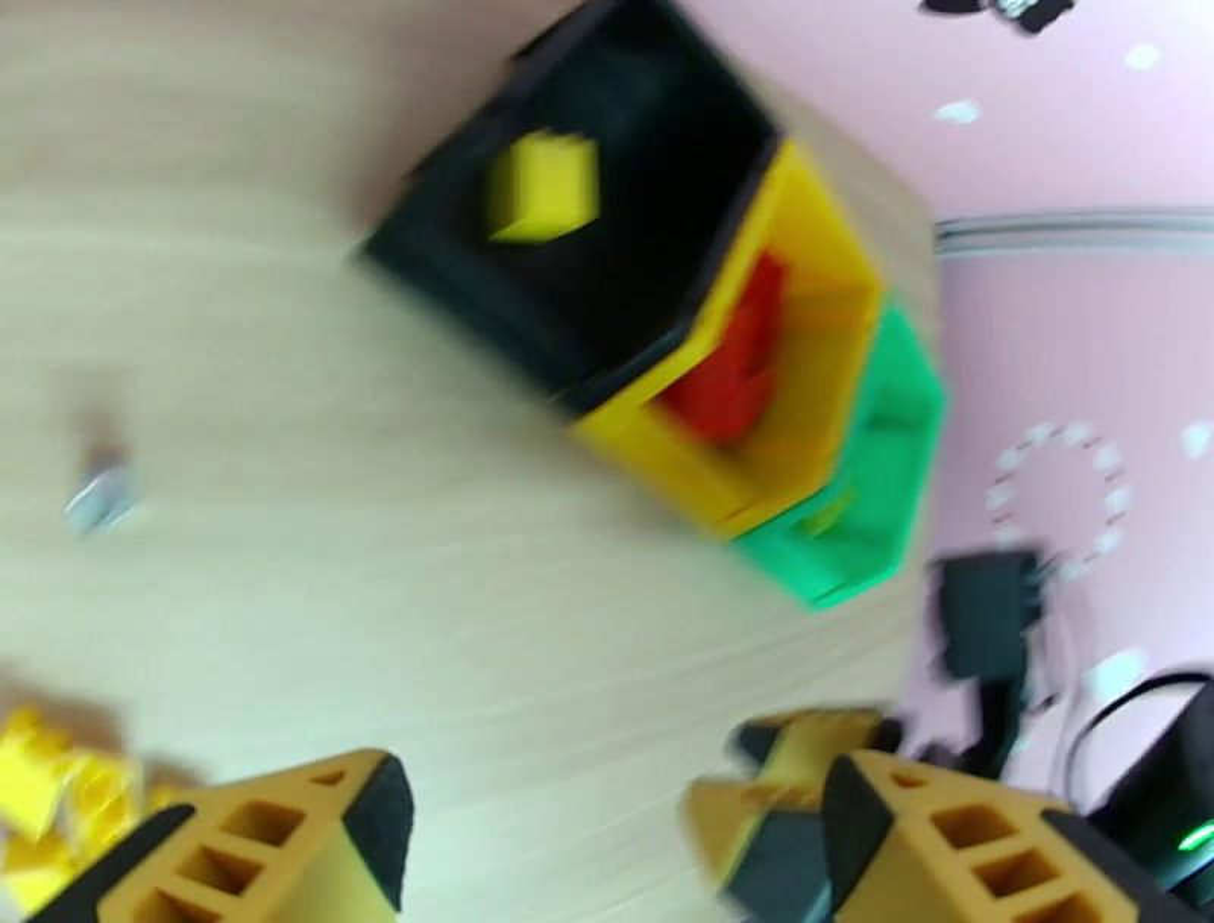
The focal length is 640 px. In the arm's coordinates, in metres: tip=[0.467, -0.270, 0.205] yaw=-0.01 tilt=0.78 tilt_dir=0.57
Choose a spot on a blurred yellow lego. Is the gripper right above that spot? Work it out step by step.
Blurred yellow lego: at (542, 184)
Going straight down, the gripper lands at: (312, 560)
Offset right in the image ≈ 0.085 m
Offset up in the image ≈ 0.157 m
Image right, in the arm's axes = (cos(yaw), sin(yaw)) = (cos(-0.01), sin(-0.01)) = (1.000, -0.010)
Image up, in the arm's axes = (-sin(yaw), cos(yaw)) = (0.010, 1.000)
Move = offset right * image right + offset up * image up = 0.085 * (1.000, -0.010) + 0.157 * (0.010, 1.000) = (0.087, 0.156) m
Target = tip + move = (0.467, -0.270) + (0.087, 0.156) = (0.554, -0.114) m
Distance to move = sqrt(0.087^2 + 0.156^2) = 0.179 m
Lined up (within 0.02 m)? 0.179 >= 0.02, so no
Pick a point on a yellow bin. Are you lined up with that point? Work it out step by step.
Yellow bin: at (676, 456)
Going straight down, the gripper lands at: (312, 560)
Offset right in the image ≈ 0.159 m
Offset up in the image ≈ 0.039 m
Image right, in the arm's axes = (cos(yaw), sin(yaw)) = (cos(-0.01), sin(-0.01)) = (1.000, -0.010)
Image up, in the arm's axes = (-sin(yaw), cos(yaw)) = (0.010, 1.000)
Move = offset right * image right + offset up * image up = 0.159 * (1.000, -0.010) + 0.039 * (0.010, 1.000) = (0.159, 0.037) m
Target = tip + move = (0.467, -0.270) + (0.159, 0.037) = (0.626, -0.233) m
Distance to move = sqrt(0.159^2 + 0.037^2) = 0.163 m
Lined up (within 0.02 m)? 0.163 >= 0.02, so no
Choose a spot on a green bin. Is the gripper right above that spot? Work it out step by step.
Green bin: at (856, 509)
Going straight down, the gripper lands at: (312, 560)
Offset right in the image ≈ 0.346 m
Offset up in the image ≈ -0.004 m
Image right, in the arm's axes = (cos(yaw), sin(yaw)) = (cos(-0.01), sin(-0.01)) = (1.000, -0.010)
Image up, in the arm's axes = (-sin(yaw), cos(yaw)) = (0.010, 1.000)
Move = offset right * image right + offset up * image up = 0.346 * (1.000, -0.010) + (-0.004) * (0.010, 1.000) = (0.346, -0.007) m
Target = tip + move = (0.467, -0.270) + (0.346, -0.007) = (0.813, -0.277) m
Distance to move = sqrt(0.346^2 + (-0.007)^2) = 0.346 m
Lined up (within 0.02 m)? 0.346 >= 0.02, so no
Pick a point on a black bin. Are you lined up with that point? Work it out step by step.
Black bin: at (666, 166)
Going straight down, the gripper lands at: (312, 560)
Offset right in the image ≈ 0.181 m
Offset up in the image ≈ 0.199 m
Image right, in the arm's axes = (cos(yaw), sin(yaw)) = (cos(-0.01), sin(-0.01)) = (1.000, -0.010)
Image up, in the arm's axes = (-sin(yaw), cos(yaw)) = (0.010, 1.000)
Move = offset right * image right + offset up * image up = 0.181 * (1.000, -0.010) + 0.199 * (0.010, 1.000) = (0.183, 0.197) m
Target = tip + move = (0.467, -0.270) + (0.183, 0.197) = (0.650, -0.073) m
Distance to move = sqrt(0.183^2 + 0.197^2) = 0.269 m
Lined up (within 0.02 m)? 0.269 >= 0.02, so no
